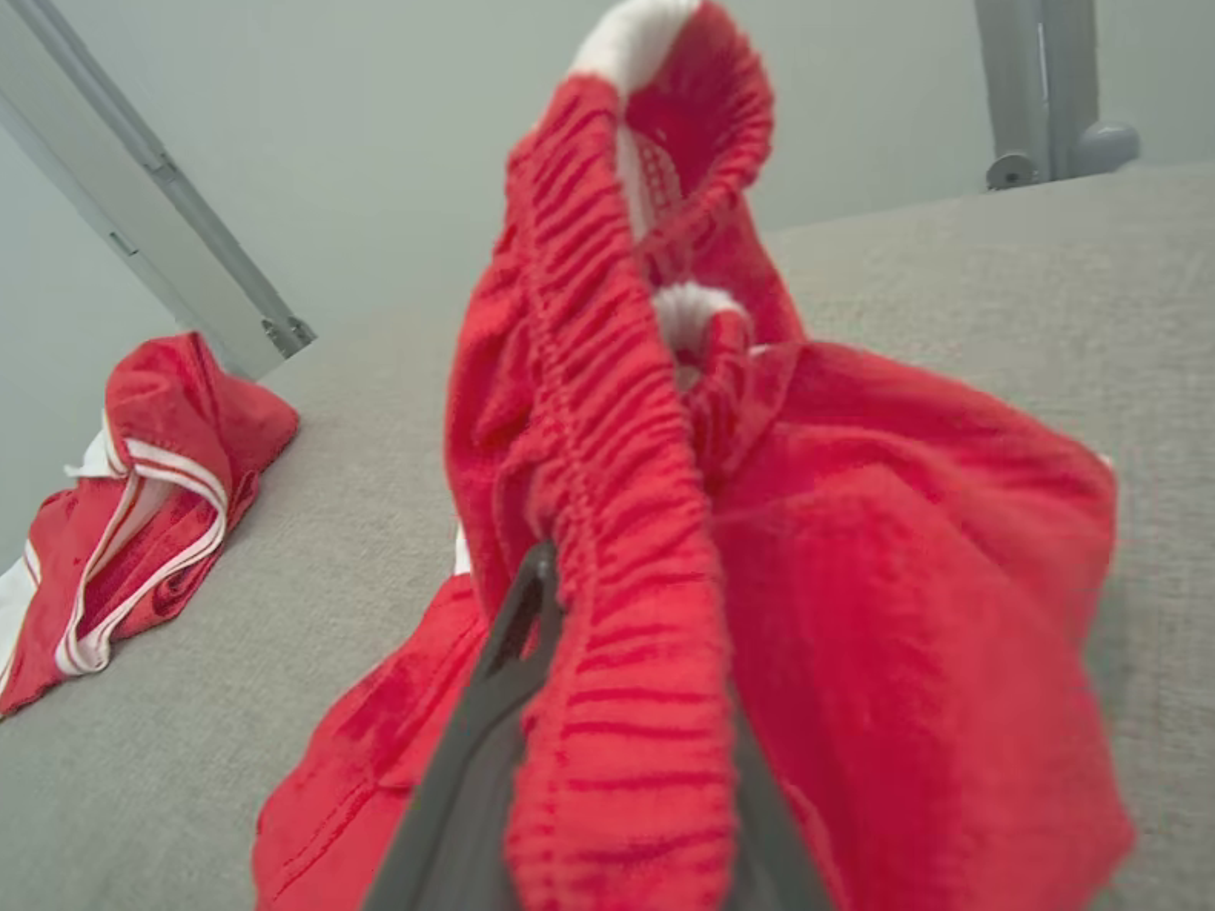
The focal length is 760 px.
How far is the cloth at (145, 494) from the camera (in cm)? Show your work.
True size ≈ 20.8 cm
Edge pixels: (8, 714), (223, 371)
Size in pixels = √((223 - 8)² + (714 - 371)²) = 405 px
Distance = focal length · true size / size in pixels = 760 · 20.8 / 405 = 39.0 cm
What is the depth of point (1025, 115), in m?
0.552
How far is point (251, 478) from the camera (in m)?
0.417
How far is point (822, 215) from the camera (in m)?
0.669
